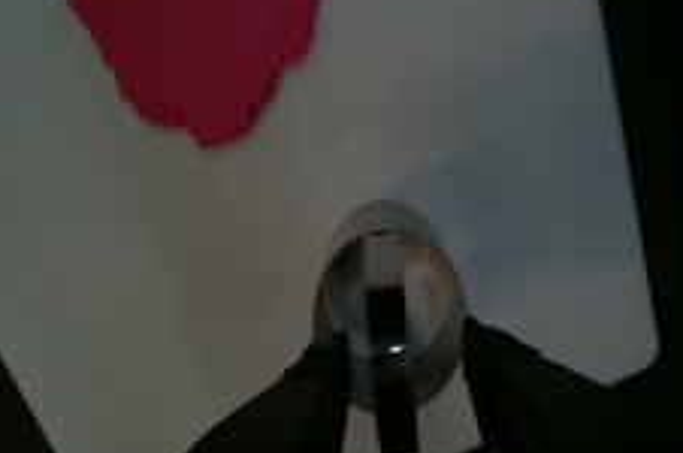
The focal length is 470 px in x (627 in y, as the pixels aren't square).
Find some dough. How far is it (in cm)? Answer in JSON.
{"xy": [200, 19], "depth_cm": 17.1}
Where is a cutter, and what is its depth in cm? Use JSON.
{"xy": [391, 297], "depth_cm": 13.7}
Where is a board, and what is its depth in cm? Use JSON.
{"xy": [451, 92], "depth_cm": 18.1}
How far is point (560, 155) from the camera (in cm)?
18.8
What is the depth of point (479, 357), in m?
0.128
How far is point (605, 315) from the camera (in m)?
0.205
